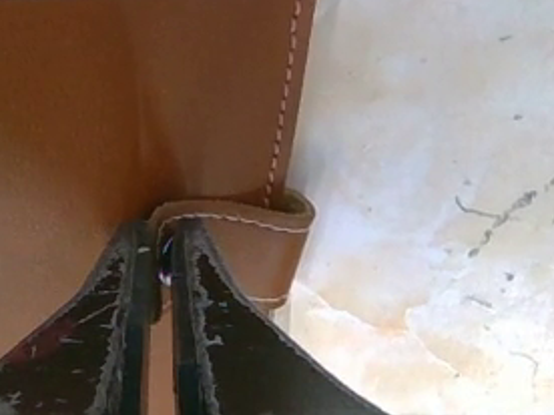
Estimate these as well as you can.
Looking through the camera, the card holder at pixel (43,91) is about 0.13 m away.
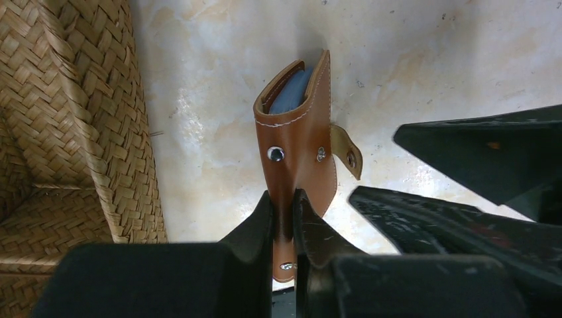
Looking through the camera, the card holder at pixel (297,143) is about 0.11 m away.
